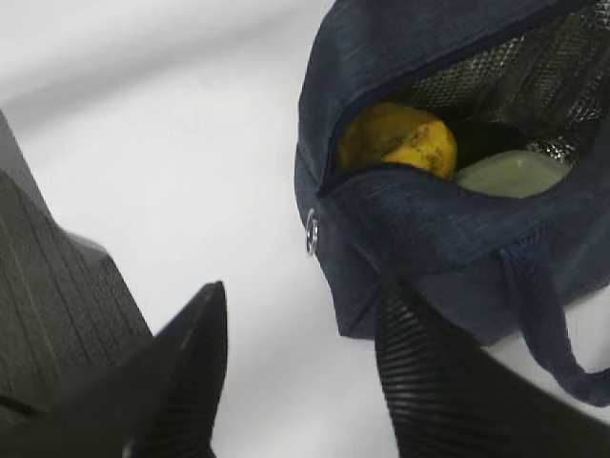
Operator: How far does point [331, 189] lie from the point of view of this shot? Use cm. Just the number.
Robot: 19.9
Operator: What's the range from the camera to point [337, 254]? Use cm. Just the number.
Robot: 28.4
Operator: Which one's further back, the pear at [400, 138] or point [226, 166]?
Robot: point [226, 166]
